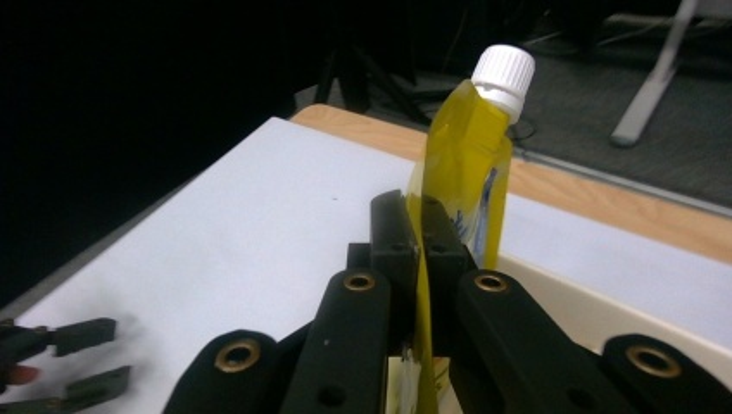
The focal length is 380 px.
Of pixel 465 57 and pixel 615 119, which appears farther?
pixel 465 57

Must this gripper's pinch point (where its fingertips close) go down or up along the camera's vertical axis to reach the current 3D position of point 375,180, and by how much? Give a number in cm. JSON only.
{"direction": "up", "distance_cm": 3.4}

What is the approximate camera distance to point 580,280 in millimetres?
282

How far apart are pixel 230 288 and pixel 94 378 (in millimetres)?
112

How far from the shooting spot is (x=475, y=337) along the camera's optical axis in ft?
0.205

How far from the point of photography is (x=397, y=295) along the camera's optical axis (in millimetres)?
80

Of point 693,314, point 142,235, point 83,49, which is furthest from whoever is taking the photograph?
point 83,49

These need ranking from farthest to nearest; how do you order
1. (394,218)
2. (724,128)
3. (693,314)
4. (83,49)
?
(724,128)
(83,49)
(693,314)
(394,218)

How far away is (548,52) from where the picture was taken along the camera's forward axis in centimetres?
176.1

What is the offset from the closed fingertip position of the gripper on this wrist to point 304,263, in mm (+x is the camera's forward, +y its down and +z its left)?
(228, 45, 64)

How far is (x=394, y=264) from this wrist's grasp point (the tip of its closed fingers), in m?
0.034

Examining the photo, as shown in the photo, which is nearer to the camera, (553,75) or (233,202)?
(233,202)

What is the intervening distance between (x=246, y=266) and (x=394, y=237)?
0.294 m

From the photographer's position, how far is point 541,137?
1.375 m

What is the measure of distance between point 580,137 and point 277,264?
1.338 meters

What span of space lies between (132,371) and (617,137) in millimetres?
1426

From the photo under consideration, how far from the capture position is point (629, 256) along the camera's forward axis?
28.7 centimetres

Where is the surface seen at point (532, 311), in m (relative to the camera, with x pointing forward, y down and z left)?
(0.062, 0.017, -0.028)

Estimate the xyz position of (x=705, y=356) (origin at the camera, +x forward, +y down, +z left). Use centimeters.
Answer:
(15.6, 6.2, -14.2)

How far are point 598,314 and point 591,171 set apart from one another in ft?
3.987

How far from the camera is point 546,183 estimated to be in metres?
0.373

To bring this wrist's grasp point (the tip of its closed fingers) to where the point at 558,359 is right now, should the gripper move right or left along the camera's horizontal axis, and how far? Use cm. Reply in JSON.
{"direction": "right", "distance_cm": 1.8}

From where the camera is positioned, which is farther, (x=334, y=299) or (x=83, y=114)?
(x=83, y=114)

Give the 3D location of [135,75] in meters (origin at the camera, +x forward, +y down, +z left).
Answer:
(0.950, -0.336, 0.586)

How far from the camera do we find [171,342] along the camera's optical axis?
1.015ft

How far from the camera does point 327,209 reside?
381 millimetres

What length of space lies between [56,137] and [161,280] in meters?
0.767
